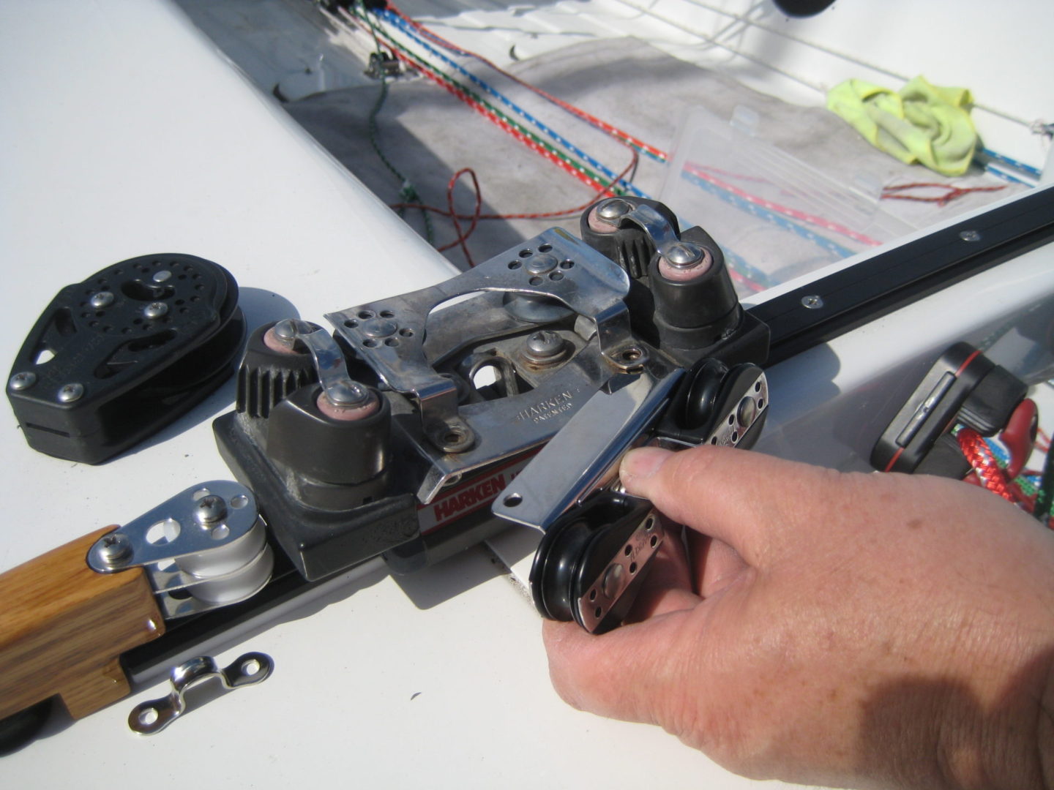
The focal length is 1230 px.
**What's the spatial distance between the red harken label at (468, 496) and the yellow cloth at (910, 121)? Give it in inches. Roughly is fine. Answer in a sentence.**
The actual distance between the red harken label at (468, 496) and the yellow cloth at (910, 121) is close to 28 inches.

